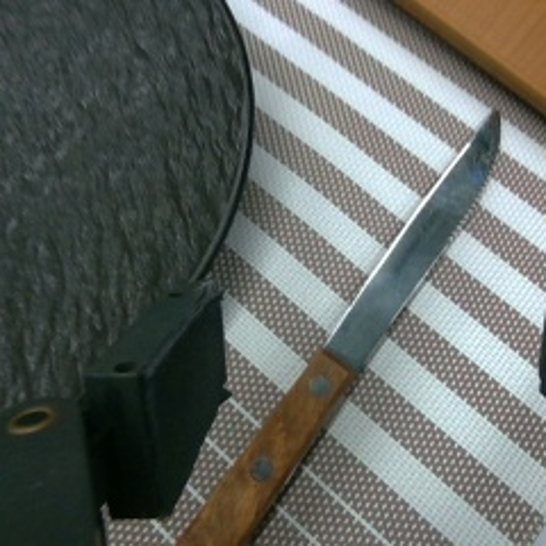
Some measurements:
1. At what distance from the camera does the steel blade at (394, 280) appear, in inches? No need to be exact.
7 inches.
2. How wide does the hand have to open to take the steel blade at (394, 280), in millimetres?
15 millimetres.
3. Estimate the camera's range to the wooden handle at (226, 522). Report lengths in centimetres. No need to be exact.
14 centimetres.
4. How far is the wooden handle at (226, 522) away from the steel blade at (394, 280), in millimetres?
89 millimetres.
